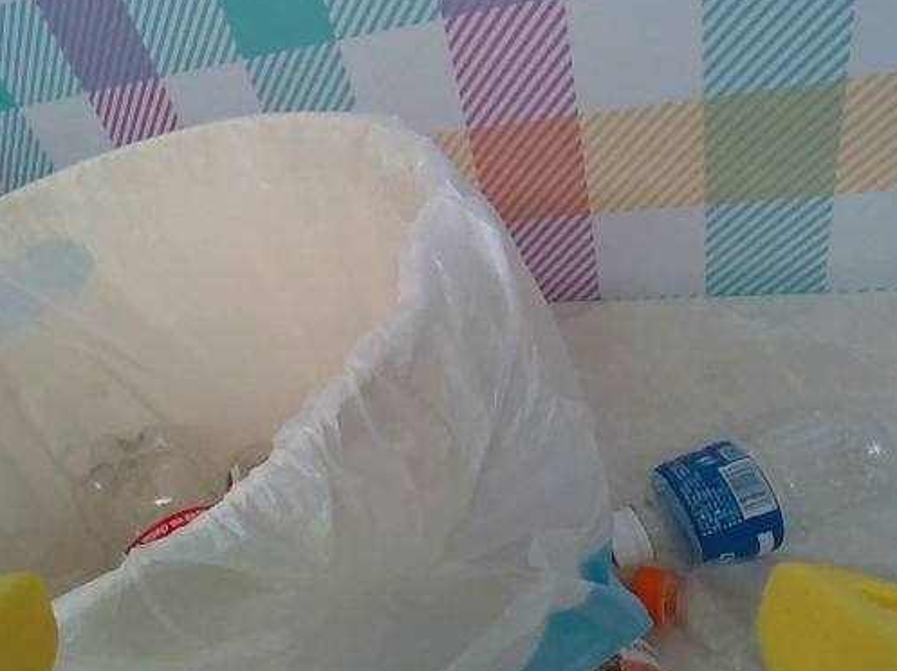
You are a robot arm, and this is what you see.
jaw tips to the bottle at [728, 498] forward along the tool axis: 9 in
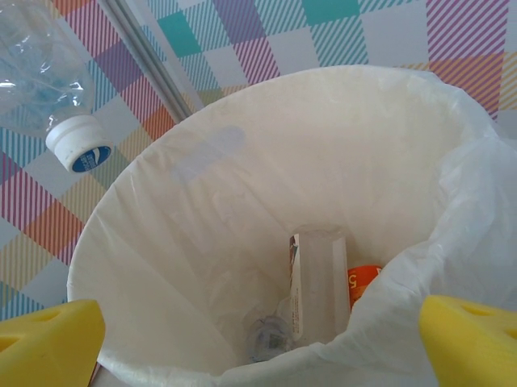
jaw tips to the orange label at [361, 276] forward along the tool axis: 9 in
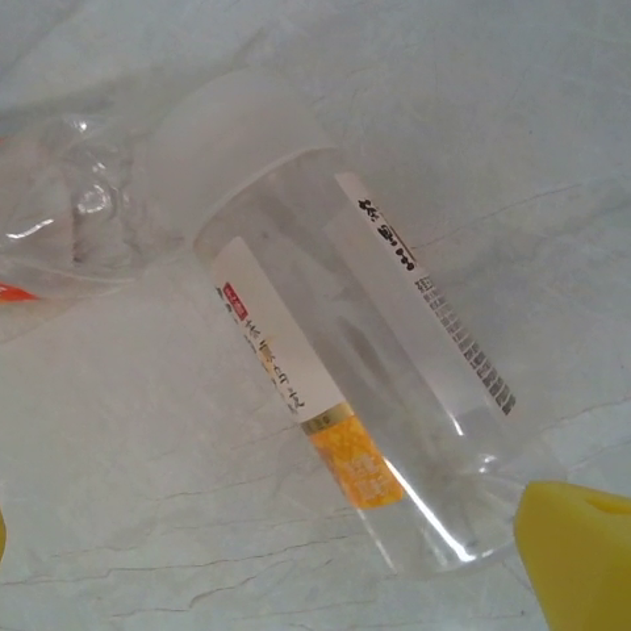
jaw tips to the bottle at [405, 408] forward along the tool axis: 2 in
